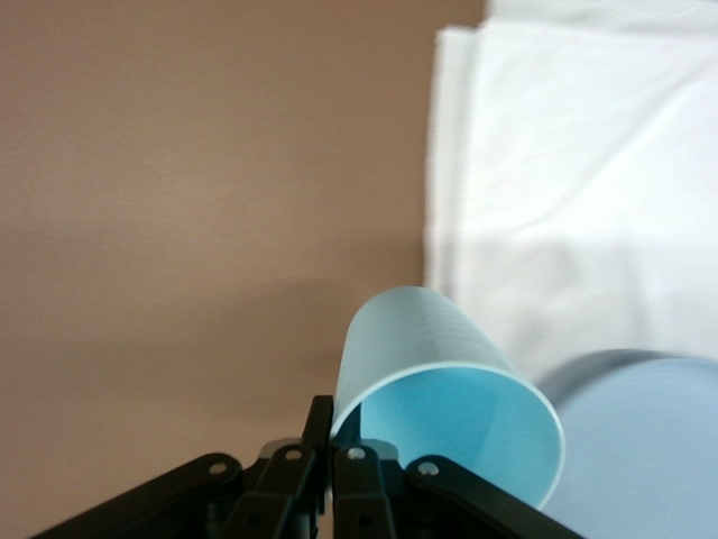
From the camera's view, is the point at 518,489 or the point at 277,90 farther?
the point at 277,90

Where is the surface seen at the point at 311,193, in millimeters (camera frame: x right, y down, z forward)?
(-31, -49, 265)

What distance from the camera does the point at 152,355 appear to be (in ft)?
0.883

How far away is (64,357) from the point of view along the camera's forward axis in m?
0.266

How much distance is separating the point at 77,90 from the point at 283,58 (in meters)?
0.121

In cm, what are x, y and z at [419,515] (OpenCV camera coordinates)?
(1.4, 6.0, 10.7)

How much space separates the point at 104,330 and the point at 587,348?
0.304m

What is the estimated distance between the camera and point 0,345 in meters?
0.264

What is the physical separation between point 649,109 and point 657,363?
160 millimetres

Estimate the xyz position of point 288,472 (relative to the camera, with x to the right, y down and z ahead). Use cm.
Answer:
(-1.9, 5.0, 11.0)

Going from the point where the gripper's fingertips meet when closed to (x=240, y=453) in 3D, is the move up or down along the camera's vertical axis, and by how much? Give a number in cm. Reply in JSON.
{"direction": "down", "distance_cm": 5.2}

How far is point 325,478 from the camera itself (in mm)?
131

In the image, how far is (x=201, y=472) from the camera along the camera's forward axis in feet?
0.355

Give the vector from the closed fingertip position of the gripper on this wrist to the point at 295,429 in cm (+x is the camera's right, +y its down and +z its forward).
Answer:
(-3.2, 3.7, 11.3)

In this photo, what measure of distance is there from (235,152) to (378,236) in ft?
0.329

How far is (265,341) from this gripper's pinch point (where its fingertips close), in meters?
0.120

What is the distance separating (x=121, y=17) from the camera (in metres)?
0.250

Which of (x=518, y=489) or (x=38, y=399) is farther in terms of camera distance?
(x=38, y=399)

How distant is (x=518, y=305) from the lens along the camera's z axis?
27.5 centimetres

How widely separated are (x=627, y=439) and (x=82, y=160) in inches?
15.07

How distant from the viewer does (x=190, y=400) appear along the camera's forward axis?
273mm

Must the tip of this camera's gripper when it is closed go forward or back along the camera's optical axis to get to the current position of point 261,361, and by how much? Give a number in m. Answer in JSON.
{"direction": "forward", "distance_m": 0.108}

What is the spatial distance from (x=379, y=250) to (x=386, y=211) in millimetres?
24

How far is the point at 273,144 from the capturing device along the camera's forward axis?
0.261 m
